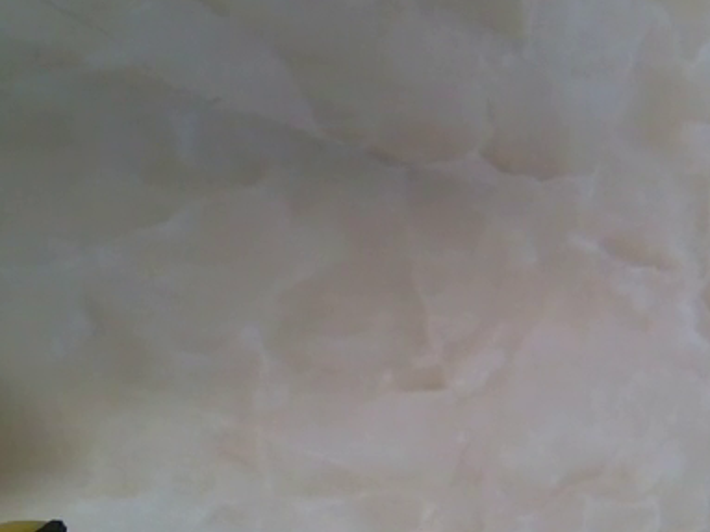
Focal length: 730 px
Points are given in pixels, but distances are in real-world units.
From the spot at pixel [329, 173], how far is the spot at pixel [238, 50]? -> approximately 2.4 centimeters
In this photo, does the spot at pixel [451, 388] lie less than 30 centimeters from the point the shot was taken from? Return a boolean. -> true
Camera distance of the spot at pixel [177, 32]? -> approximately 11.1 centimeters
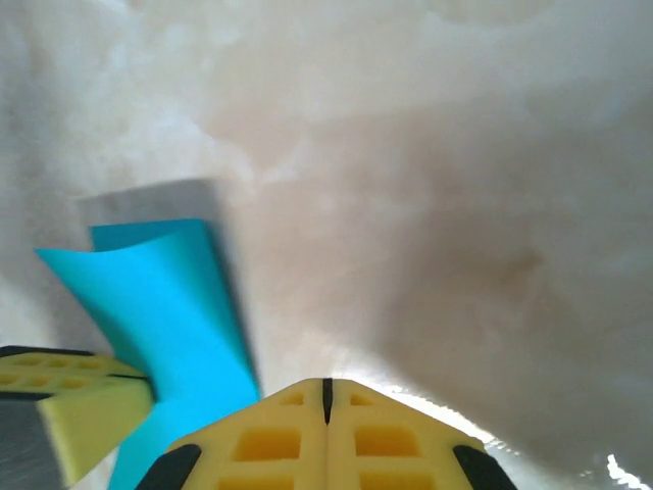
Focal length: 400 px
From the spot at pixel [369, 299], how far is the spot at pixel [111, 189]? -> approximately 12.3 centimeters
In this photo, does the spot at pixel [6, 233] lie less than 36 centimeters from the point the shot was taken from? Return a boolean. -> true
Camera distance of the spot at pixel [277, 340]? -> approximately 12.4 centimeters
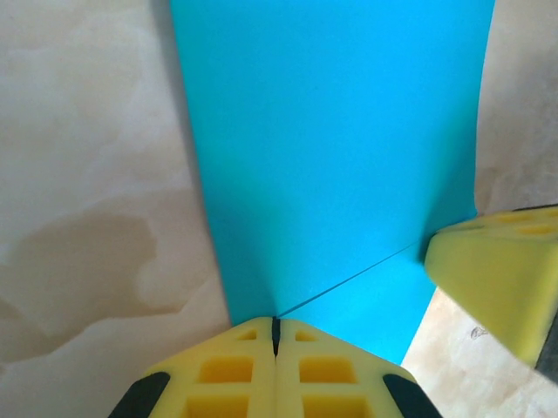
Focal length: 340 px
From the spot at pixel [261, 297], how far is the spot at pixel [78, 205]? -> approximately 4.9 centimeters
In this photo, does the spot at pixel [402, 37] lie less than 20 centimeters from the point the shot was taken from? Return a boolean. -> true
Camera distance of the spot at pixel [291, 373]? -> approximately 6.5 centimeters
